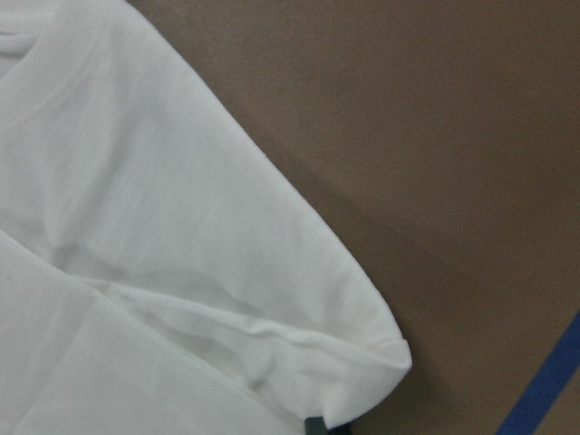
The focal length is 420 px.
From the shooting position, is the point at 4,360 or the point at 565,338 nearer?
the point at 565,338

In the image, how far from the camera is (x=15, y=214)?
0.18 m

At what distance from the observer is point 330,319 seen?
154 millimetres

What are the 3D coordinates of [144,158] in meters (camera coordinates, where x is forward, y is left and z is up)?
(0.173, 0.060, 0.024)

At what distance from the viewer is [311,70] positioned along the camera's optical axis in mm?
166

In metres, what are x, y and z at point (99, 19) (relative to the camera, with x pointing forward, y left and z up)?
(0.180, 0.083, 0.085)

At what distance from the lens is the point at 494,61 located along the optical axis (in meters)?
0.16

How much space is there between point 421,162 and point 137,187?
114mm

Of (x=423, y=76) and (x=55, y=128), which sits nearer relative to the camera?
(x=423, y=76)

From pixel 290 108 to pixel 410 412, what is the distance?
12.3 cm

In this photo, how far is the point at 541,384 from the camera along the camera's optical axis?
146 millimetres

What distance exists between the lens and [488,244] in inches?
5.98

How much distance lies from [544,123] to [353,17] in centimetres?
8.2

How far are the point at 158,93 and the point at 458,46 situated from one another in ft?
0.39

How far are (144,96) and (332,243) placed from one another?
0.324 feet

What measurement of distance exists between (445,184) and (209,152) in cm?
9.2

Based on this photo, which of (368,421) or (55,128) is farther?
(55,128)

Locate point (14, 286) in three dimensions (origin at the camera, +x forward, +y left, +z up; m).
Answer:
(0.178, 0.118, -0.030)

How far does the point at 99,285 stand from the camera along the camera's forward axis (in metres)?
0.17

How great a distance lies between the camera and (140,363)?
16.7cm

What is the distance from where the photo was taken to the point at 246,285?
0.532ft
